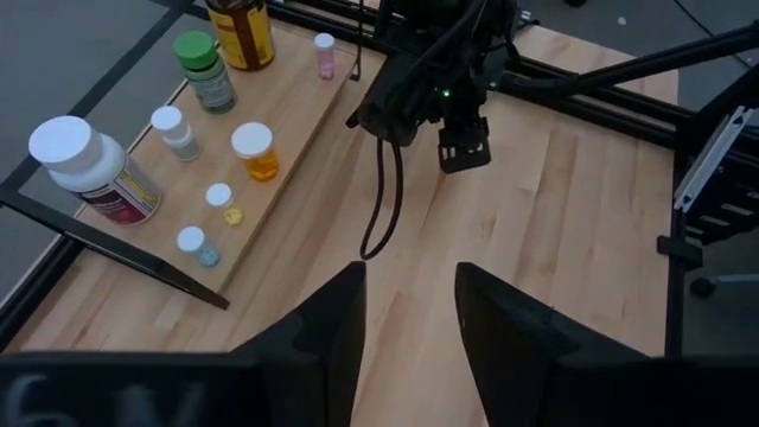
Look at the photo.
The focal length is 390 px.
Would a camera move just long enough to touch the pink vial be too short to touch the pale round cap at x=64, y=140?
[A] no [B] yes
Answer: A
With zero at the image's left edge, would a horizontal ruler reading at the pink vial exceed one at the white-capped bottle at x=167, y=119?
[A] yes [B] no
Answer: A
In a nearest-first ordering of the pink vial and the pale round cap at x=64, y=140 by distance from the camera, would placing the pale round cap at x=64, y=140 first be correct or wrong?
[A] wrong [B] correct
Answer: B
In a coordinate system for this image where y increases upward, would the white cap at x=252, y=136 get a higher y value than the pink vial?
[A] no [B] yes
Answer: A
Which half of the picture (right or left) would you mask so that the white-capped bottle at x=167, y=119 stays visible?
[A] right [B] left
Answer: A
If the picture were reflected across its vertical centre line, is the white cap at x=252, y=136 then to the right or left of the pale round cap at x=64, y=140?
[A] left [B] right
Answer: A
